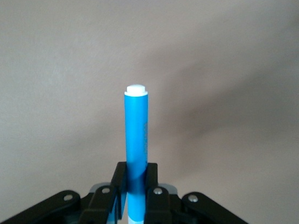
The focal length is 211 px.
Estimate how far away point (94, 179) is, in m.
0.27
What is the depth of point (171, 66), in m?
0.23
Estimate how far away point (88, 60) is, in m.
0.24
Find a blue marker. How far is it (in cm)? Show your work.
Location: (136, 142)
Opposite edges: (126, 156), (147, 156)
Size in the image = 147 − 126 = 21 px
True size ≈ 1.4 cm
Depth = focal length × true size / size in the image = 211 × 1.4 / 21 = 14.1 cm
